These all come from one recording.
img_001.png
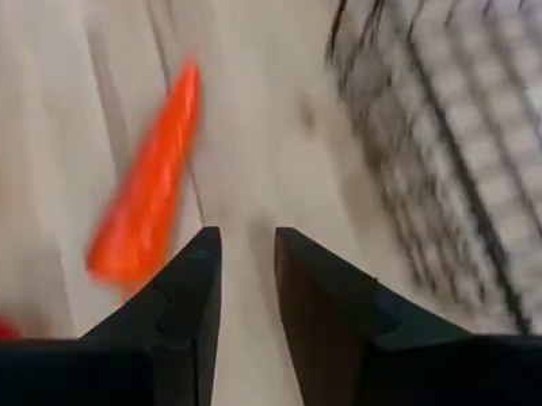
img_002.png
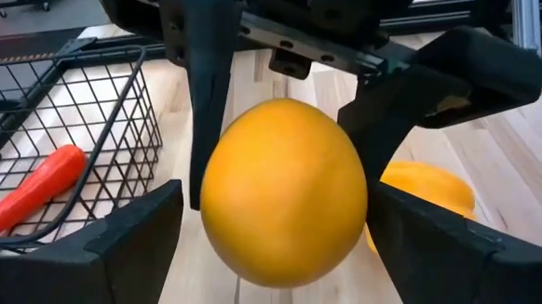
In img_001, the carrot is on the left.
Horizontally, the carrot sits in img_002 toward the left.
